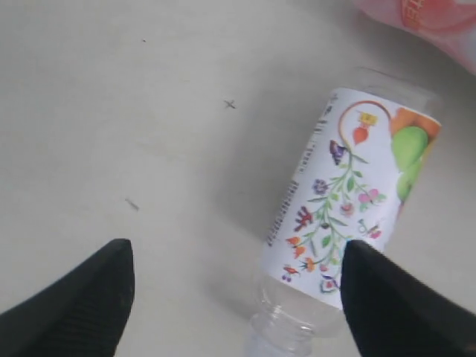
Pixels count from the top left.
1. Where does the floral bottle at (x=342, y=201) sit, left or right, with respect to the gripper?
right
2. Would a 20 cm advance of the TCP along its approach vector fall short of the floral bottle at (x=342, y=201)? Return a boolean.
false
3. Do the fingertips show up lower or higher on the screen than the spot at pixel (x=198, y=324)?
higher
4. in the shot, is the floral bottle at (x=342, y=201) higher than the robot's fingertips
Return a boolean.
true
